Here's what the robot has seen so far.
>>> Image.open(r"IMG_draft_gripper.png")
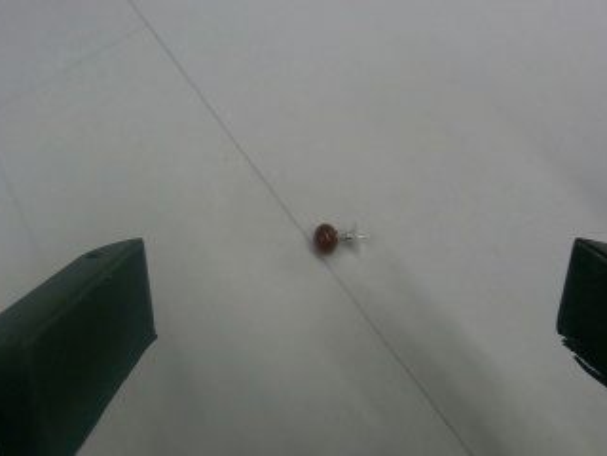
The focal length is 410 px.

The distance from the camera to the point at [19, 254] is 17 cm.
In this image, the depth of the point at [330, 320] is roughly 15 cm.
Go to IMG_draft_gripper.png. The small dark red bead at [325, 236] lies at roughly 15 cm from the camera.
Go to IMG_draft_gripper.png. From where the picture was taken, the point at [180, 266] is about 16 cm away.
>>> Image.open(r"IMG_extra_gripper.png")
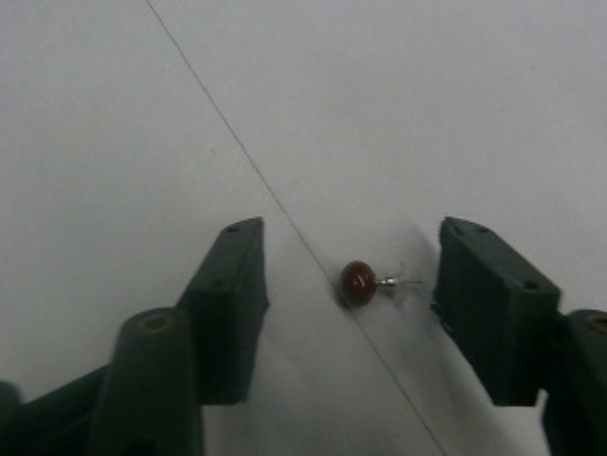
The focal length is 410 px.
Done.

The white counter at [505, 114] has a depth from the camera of 12 cm.
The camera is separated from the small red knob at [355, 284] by 10 cm.
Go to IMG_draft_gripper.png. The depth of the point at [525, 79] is 18 cm.
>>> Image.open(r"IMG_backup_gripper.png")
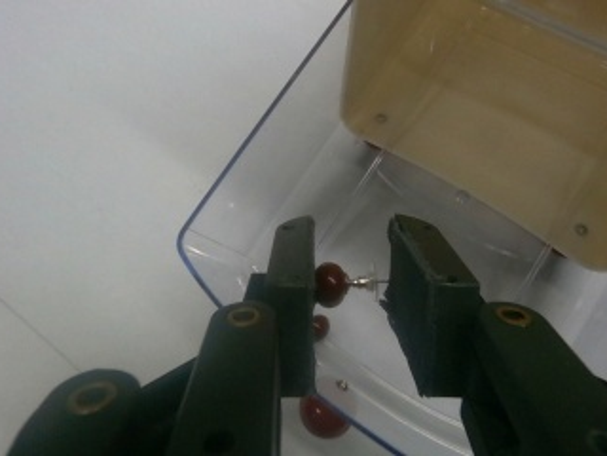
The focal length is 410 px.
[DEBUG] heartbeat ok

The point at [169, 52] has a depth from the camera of 23 cm.
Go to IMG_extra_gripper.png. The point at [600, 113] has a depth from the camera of 12 cm.
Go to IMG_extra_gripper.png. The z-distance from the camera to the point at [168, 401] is 5 cm.
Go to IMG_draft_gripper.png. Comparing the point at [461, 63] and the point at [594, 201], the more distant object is the point at [461, 63].
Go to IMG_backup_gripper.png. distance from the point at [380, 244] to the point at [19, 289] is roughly 15 cm
